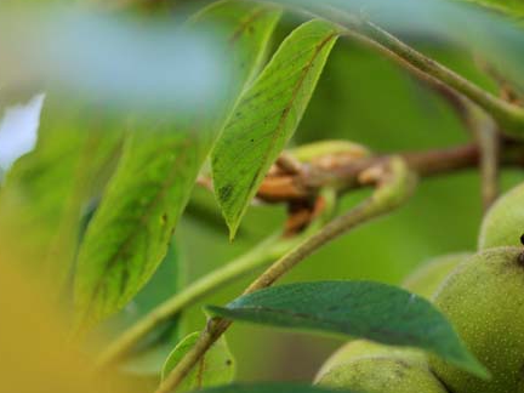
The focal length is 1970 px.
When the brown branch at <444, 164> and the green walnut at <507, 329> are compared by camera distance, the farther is the brown branch.
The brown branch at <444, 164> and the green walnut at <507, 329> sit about 137 millimeters from each other.
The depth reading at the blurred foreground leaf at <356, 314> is 468 millimeters.
